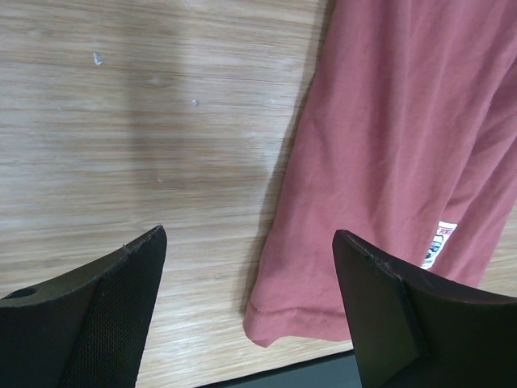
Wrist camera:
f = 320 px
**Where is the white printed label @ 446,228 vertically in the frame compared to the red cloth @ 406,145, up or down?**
down

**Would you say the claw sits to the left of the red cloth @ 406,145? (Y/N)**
Y

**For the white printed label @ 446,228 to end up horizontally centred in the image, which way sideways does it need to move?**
left

